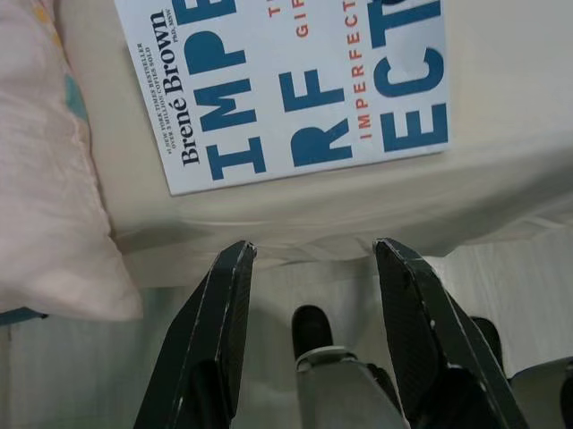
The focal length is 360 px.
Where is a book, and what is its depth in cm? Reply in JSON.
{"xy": [267, 89], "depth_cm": 24.5}
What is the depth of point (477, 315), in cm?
67.0
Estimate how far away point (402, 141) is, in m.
0.243
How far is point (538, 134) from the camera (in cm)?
24.4
